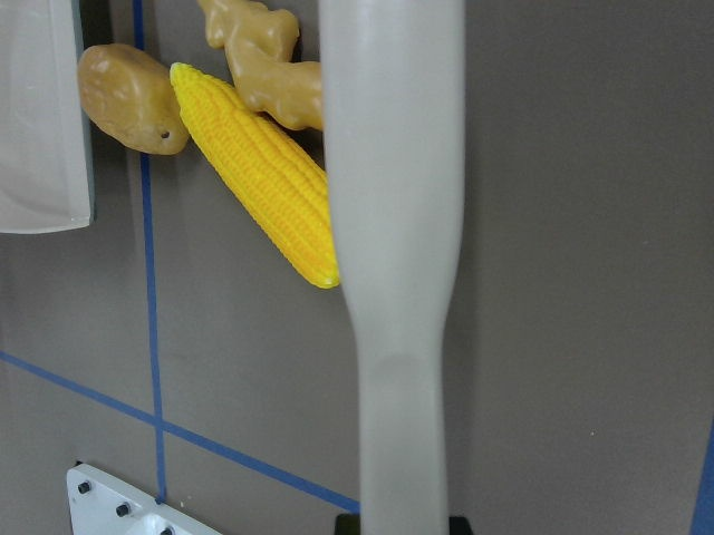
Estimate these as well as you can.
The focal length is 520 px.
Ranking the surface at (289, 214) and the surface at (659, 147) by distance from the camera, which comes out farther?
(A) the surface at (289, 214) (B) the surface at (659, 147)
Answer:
A
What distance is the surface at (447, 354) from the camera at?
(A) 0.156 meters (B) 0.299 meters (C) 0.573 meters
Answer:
B
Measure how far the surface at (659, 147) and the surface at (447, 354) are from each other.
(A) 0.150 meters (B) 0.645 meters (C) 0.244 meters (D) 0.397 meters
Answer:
A
